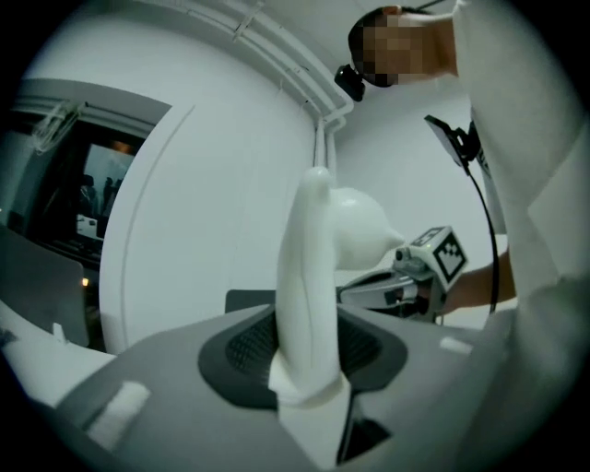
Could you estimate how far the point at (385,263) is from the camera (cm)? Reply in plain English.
From the viewpoint of this photo, the point at (385,263) is 93.0 centimeters away.
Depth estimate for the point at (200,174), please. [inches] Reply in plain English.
The depth of the point at (200,174) is 21.4 inches.
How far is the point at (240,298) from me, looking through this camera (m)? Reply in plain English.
The distance from the camera to the point at (240,298) is 0.392 meters.
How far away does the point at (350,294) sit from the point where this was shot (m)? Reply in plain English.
The point at (350,294) appears at a camera distance of 0.174 meters.
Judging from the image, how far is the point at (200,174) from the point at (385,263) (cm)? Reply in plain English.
distance from the point at (200,174) to the point at (385,263) is roughly 127.7 centimeters
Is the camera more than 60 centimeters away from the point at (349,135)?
Yes.
